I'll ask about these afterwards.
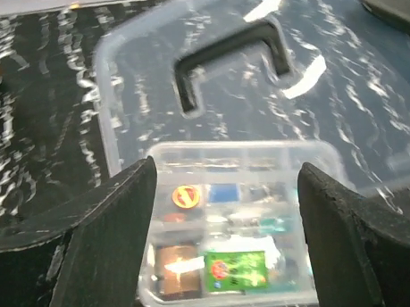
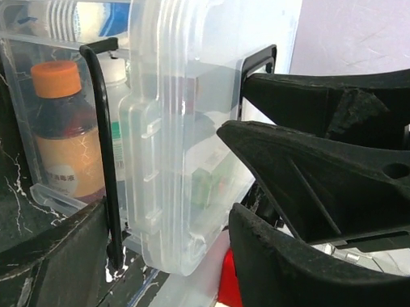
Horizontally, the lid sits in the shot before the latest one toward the right.
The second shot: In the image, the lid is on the left.
